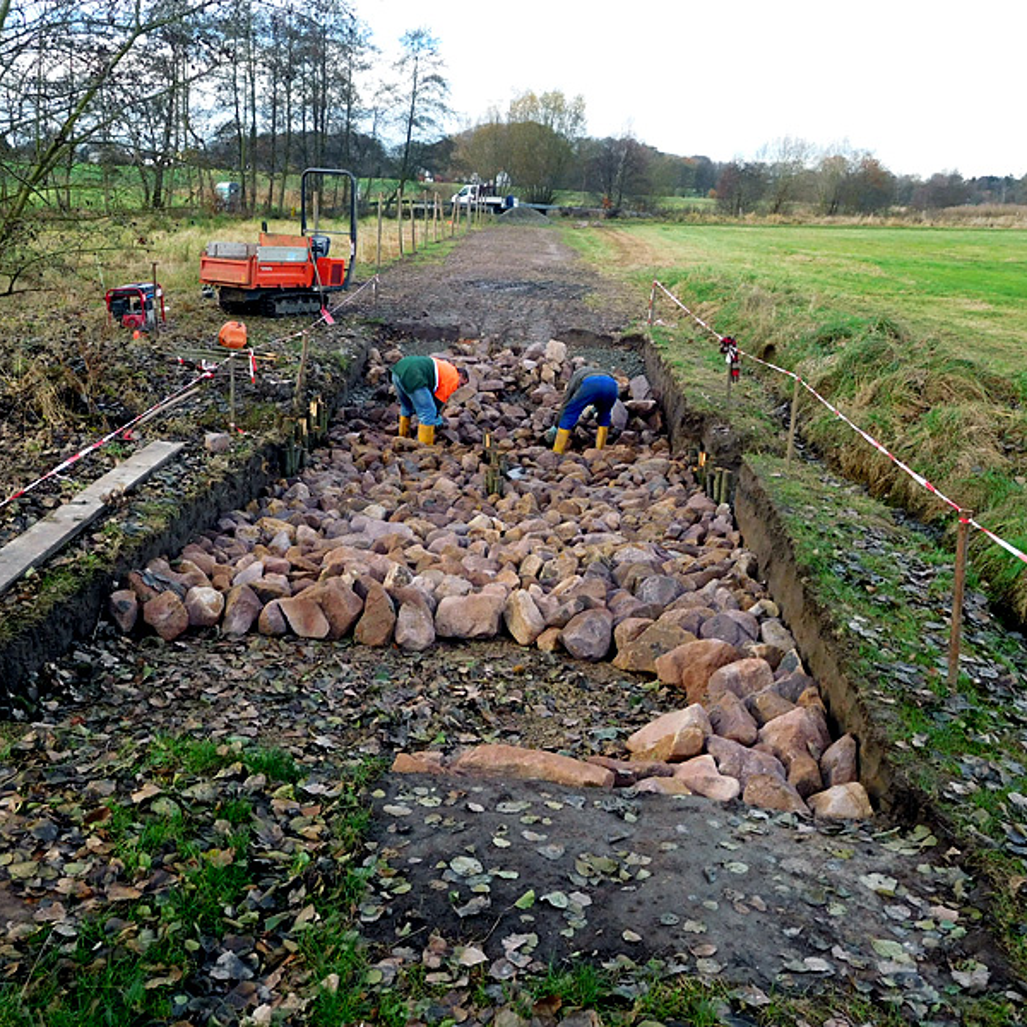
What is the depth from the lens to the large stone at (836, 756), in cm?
540.6
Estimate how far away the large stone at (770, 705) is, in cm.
608.2
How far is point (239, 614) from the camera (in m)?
7.035
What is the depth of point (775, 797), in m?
5.062
